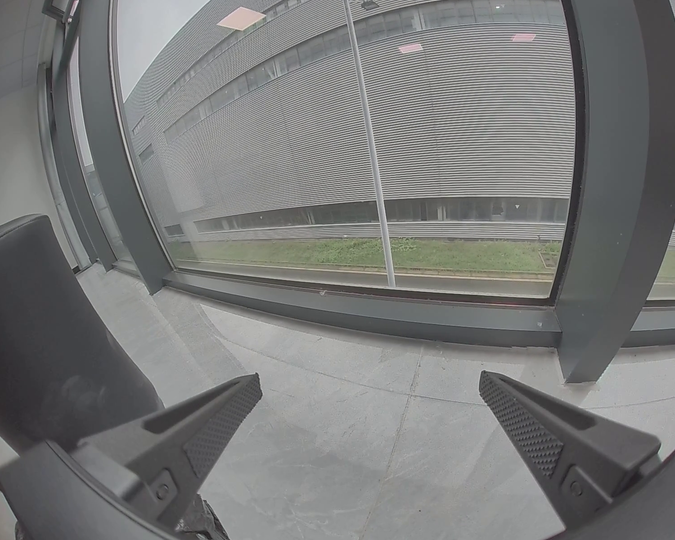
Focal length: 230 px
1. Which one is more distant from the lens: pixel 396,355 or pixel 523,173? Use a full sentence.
Of pixel 396,355 and pixel 523,173, the more remote from the camera is pixel 396,355.
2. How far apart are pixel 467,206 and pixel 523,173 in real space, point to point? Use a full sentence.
The real-world distance between pixel 467,206 and pixel 523,173 is approximately 99 millimeters.
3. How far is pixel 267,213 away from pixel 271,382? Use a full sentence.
The direct distance between pixel 267,213 and pixel 271,382 works out to 353 millimeters.
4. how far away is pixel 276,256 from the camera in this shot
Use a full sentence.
The estimated depth of pixel 276,256 from the camera is 577 millimeters.
